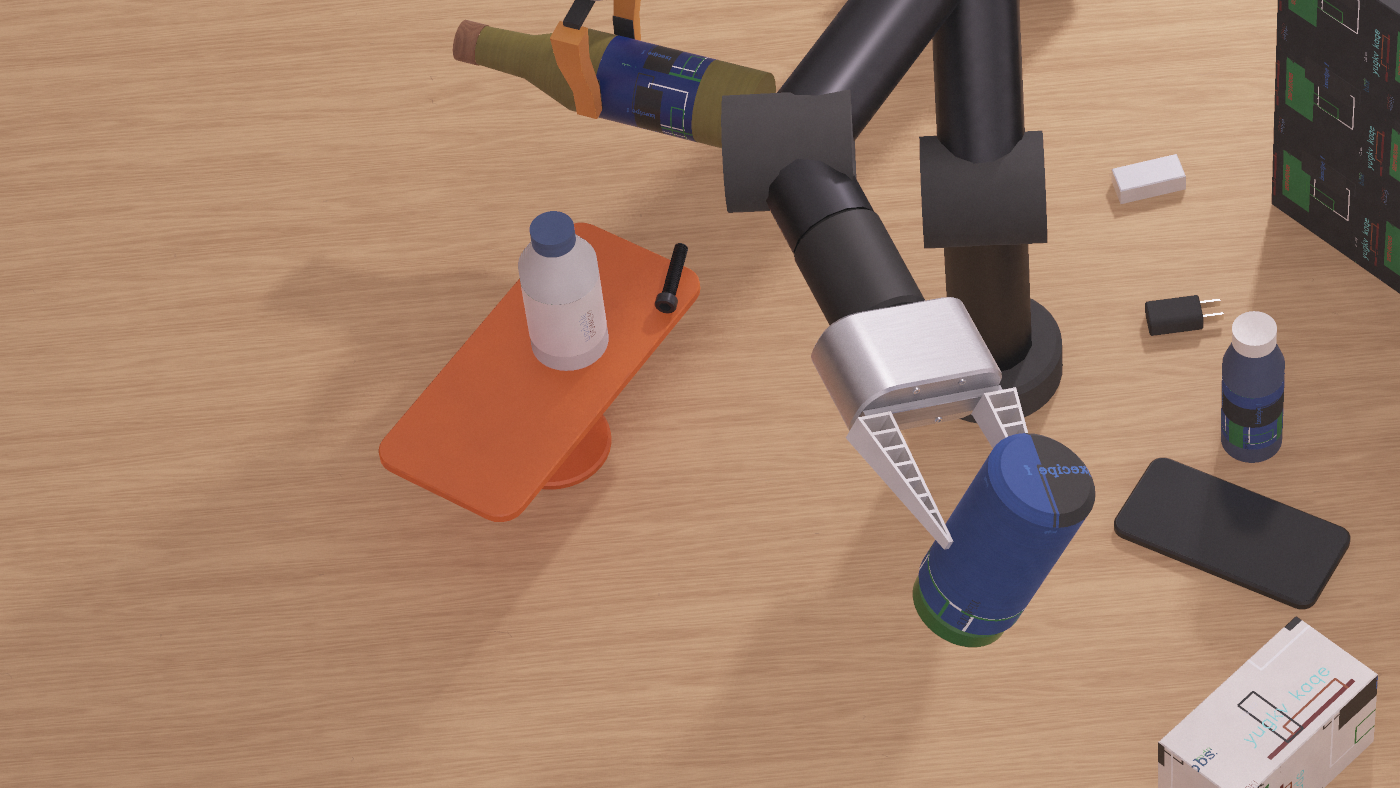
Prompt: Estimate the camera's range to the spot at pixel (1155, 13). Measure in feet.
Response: 11.0 feet.

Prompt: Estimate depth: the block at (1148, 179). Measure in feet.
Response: 10.6 feet.

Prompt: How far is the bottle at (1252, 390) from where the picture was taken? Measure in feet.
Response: 9.9 feet.

